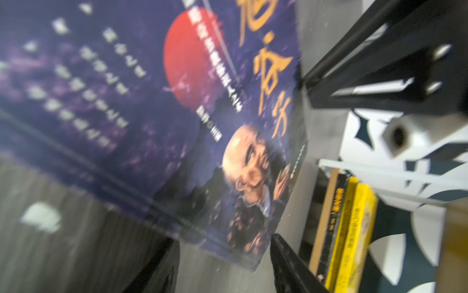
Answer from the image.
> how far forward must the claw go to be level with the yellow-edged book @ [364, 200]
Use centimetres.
14.0
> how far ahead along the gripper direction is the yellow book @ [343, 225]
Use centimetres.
12.5
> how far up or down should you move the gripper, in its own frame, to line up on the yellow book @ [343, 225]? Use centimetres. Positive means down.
14.1
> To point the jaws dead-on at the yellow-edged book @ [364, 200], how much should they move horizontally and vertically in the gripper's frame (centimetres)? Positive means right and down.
23.3, 10.5
